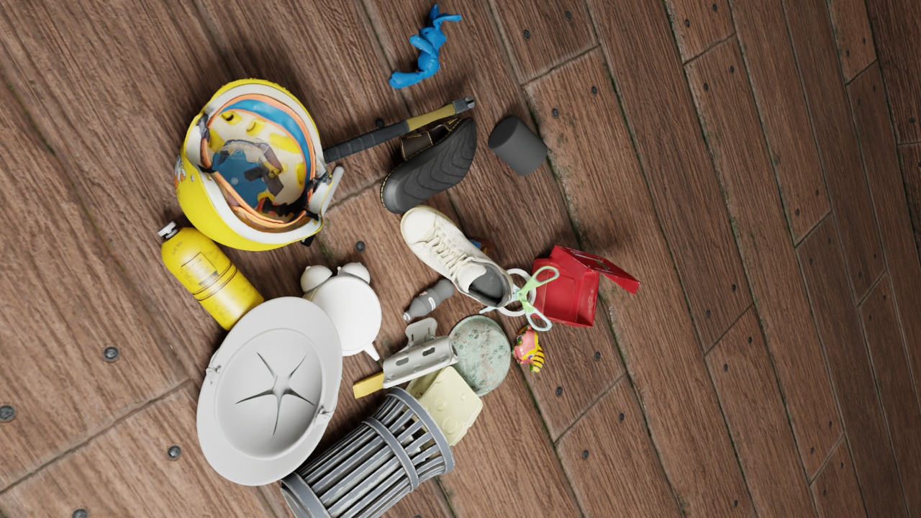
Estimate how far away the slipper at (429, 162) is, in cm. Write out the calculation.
Opposite edges: (384, 206), (476, 135)
Physical span parallel to the image plane ≈ 20.2 cm
Span in pixels = √((476 - 384)² + (206 - 135)²) = 116 px
Focal length ≈ 660 px
Depth = focal length × physical span / span in pixels = 660 × 20.2 / 116 = 114.9 cm
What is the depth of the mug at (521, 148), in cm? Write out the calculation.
Opposite edges: (495, 124), (540, 166)
Physical span parallel to the image plane ≈ 11.6 cm
Span in pixels = √((540 - 495)² + (166 - 124)²) = 62 px
Depth = focal length × physical span / span in pixels = 660 × 11.6 / 62 = 123.5 cm
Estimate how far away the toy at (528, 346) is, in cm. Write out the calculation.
Opposite edges: (522, 328), (537, 373)
Physical span parallel to the image plane ≈ 9.3 cm
Span in pixels = √((537 - 522)² + (373 - 328)²) = 47 px
Depth = focal length × physical span / span in pixels = 660 × 9.3 / 47 = 130.6 cm
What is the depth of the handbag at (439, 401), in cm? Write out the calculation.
Opposite edges: (412, 380), (460, 440)
Physical span parallel to the image plane ≈ 13.5 cm
Span in pixels = √((460 - 412)² + (440 - 380)²) = 77 px
Depth = focal length × physical span / span in pixels = 660 × 13.5 / 77 = 115.7 cm
